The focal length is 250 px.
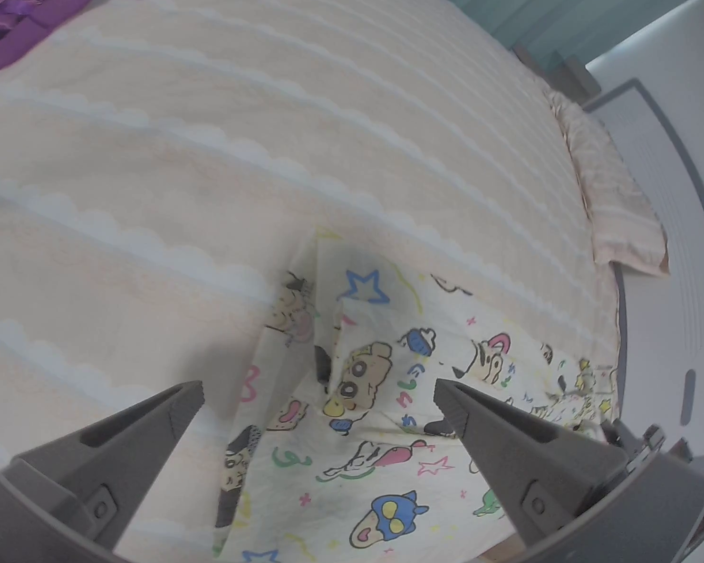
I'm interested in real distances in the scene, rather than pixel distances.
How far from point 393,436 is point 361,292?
0.298ft

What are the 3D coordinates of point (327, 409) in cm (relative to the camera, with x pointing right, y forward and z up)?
(-1.2, 12.6, -7.0)

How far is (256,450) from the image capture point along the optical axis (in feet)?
0.35

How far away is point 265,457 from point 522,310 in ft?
0.88

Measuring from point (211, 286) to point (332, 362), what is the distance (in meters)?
0.07

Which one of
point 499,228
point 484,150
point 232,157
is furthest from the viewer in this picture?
point 484,150

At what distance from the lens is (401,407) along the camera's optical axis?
0.14 metres

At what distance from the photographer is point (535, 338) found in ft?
0.82

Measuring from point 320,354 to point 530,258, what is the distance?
0.28 metres

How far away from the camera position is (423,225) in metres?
0.19

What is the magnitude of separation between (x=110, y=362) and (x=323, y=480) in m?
0.13

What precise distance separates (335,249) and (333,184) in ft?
0.15

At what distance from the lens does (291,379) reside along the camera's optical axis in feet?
0.40

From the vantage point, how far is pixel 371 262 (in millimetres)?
156

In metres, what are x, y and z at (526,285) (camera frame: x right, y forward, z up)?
(0.199, 0.253, -0.007)

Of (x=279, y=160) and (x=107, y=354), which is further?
(x=279, y=160)

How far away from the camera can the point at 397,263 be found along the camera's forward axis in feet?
0.55

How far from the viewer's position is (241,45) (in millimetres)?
141

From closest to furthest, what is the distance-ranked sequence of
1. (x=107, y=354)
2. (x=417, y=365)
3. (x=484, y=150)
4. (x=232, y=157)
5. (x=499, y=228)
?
(x=107, y=354) < (x=232, y=157) < (x=417, y=365) < (x=499, y=228) < (x=484, y=150)

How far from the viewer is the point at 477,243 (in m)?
0.22

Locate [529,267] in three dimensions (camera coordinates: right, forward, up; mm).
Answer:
(210, 262, 13)

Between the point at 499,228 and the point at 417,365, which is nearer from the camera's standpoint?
the point at 417,365

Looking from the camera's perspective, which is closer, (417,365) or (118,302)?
(118,302)
